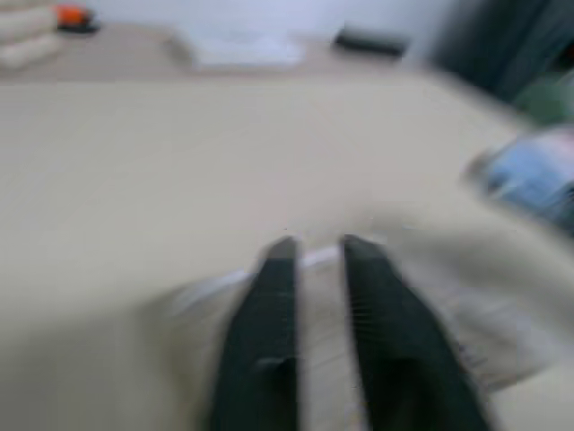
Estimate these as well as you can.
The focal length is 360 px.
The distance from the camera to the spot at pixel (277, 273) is 7.6 centimetres.
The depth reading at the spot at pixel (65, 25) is 43.3 centimetres.
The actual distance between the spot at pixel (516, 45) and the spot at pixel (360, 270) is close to 108.4 centimetres.
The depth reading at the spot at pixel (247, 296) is 7.1 centimetres.
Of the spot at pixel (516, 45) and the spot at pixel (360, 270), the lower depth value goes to the spot at pixel (360, 270).
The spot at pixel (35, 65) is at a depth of 36.6 centimetres.
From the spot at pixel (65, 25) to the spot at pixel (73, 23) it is 1.0 centimetres.
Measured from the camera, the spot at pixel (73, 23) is 43.9 centimetres away.
